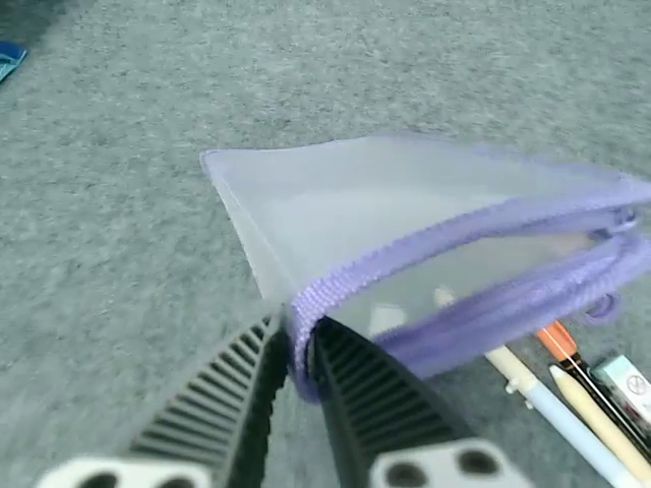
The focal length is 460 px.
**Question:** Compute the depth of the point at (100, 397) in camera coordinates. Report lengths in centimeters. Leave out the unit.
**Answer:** 24.9

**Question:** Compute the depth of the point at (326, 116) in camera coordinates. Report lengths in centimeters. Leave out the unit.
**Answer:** 33.7

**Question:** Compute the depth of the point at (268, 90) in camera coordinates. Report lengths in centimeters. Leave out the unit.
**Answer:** 34.6

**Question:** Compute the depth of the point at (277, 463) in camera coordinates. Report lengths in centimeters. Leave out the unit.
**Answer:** 23.8

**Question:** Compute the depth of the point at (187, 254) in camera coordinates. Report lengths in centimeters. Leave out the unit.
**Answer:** 28.6

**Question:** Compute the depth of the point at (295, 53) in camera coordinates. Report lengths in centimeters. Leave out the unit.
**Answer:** 36.4

